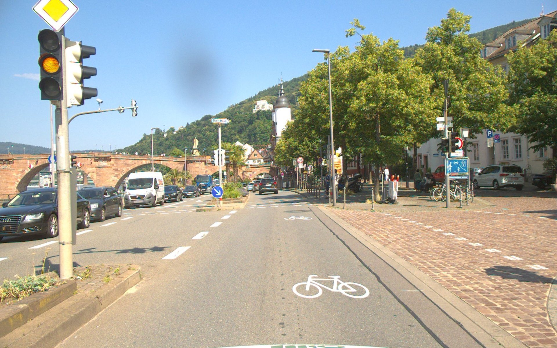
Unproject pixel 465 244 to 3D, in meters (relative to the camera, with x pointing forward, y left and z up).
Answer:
(9.66, -3.76, -1.43)

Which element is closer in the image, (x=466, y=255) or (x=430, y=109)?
(x=466, y=255)

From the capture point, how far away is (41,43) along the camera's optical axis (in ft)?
18.9

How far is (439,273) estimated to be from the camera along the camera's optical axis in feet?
22.9

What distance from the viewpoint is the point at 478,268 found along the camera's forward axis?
7322 millimetres

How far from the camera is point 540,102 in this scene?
26.9 m

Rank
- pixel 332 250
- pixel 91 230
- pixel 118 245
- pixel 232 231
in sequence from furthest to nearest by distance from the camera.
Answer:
pixel 91 230 → pixel 232 231 → pixel 118 245 → pixel 332 250

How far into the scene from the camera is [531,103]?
2849cm

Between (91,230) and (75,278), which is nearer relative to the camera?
(75,278)

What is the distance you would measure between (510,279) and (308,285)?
280cm

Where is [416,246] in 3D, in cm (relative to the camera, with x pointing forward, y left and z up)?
(957, -273, -146)

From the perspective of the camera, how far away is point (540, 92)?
89.2ft

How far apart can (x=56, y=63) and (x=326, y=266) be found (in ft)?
16.1

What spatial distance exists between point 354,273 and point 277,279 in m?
1.20

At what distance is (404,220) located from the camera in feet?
47.4

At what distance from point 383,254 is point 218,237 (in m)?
4.84

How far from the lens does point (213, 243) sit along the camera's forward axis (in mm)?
10724

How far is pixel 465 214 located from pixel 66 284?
1393cm

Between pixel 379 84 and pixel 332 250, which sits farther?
pixel 379 84

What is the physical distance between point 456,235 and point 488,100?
2027 centimetres

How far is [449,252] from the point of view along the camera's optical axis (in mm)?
8721

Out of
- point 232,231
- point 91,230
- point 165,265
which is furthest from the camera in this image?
point 91,230

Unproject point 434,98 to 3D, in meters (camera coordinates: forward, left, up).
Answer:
(23.40, -7.58, 3.48)
